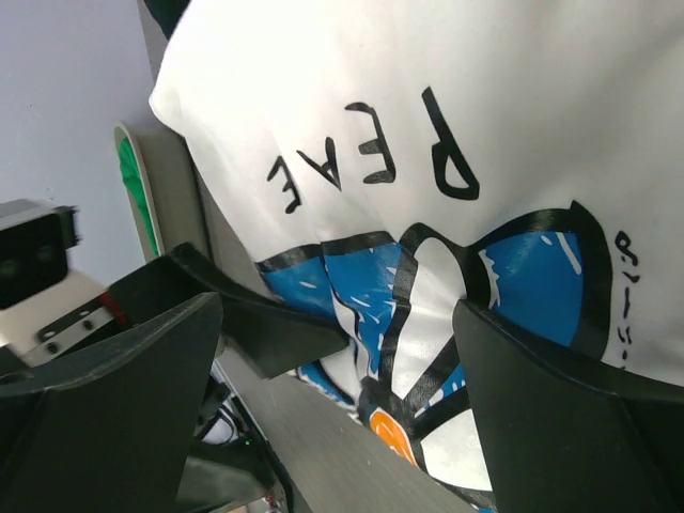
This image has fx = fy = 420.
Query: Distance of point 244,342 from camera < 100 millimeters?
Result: Nope
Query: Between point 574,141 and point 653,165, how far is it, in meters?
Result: 0.016
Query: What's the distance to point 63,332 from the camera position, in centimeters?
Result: 20.1
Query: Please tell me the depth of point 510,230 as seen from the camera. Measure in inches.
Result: 4.4
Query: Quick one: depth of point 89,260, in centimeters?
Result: 68.3
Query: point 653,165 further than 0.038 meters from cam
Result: Yep
